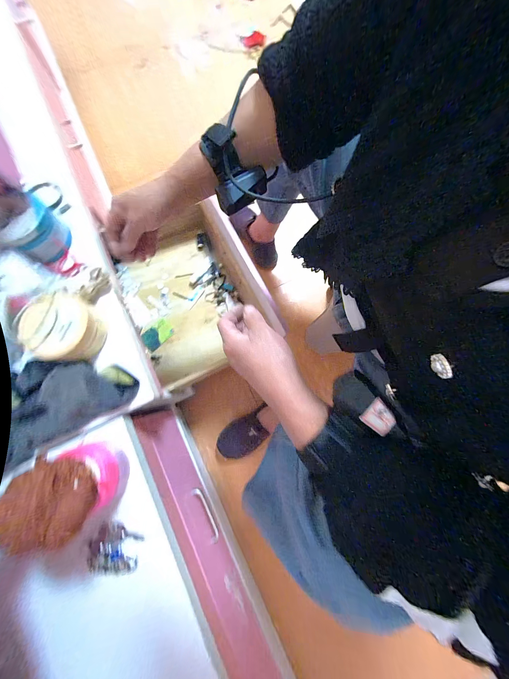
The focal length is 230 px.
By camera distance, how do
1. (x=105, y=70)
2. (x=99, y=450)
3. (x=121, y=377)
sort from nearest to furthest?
(x=99, y=450) → (x=121, y=377) → (x=105, y=70)

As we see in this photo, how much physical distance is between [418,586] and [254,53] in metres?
1.54

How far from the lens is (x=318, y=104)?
24.8cm

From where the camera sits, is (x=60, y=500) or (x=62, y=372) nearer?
(x=60, y=500)

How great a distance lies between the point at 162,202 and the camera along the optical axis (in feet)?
0.98

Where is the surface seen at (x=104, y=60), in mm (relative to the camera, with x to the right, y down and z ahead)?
(-558, -1038, 859)

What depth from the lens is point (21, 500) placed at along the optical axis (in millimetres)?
221

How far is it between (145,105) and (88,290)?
112.0cm

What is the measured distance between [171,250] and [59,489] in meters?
0.59

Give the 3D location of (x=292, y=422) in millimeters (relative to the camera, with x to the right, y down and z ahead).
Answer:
(35, 76, 212)

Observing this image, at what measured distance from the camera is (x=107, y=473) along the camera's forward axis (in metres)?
0.29

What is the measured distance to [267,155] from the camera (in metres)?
0.31

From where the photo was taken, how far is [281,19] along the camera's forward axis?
3.253 feet

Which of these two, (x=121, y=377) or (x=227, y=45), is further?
(x=227, y=45)

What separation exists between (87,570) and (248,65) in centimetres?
159.7

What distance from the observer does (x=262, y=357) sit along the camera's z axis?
0.735 feet

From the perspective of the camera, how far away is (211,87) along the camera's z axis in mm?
987

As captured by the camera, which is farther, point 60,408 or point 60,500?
point 60,408

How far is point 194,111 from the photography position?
1.03 m

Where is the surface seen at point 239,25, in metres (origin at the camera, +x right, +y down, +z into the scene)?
(-0.061, -1.280, 0.943)

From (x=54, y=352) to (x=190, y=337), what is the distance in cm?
31.0

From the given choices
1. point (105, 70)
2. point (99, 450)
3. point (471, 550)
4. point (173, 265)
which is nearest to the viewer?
point (471, 550)

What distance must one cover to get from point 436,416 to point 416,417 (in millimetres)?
21
